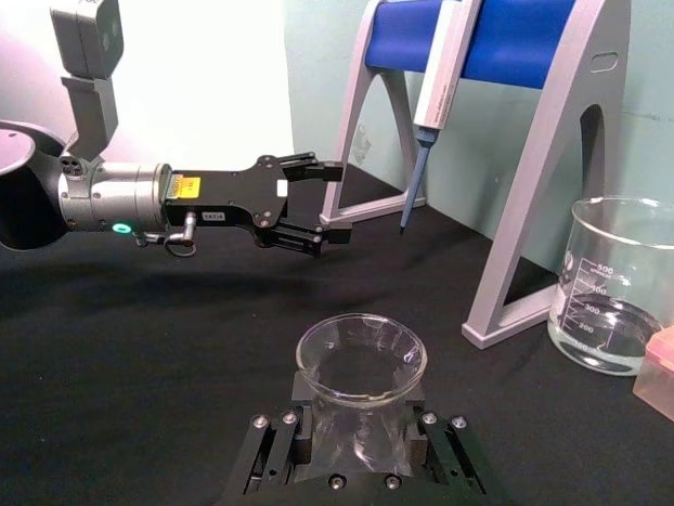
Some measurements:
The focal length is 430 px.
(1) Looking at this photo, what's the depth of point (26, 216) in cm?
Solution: Approx. 32.3 cm.
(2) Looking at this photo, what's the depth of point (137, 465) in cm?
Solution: Approx. 27.6 cm.
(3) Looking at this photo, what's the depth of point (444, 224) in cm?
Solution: Approx. 58.4 cm.
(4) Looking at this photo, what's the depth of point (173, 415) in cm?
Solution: Approx. 31.0 cm.
